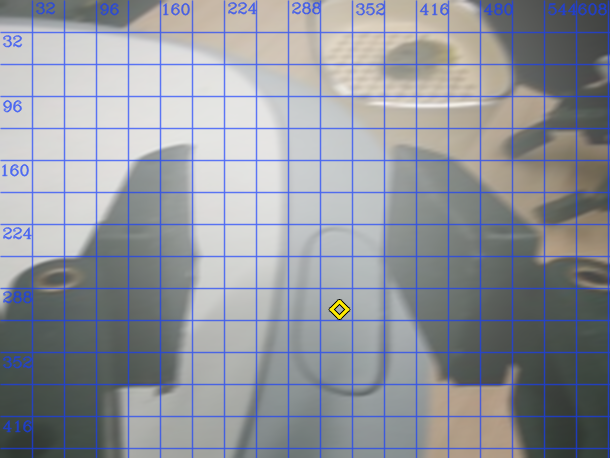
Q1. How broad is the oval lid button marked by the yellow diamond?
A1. Approximately 2.1 centimetres

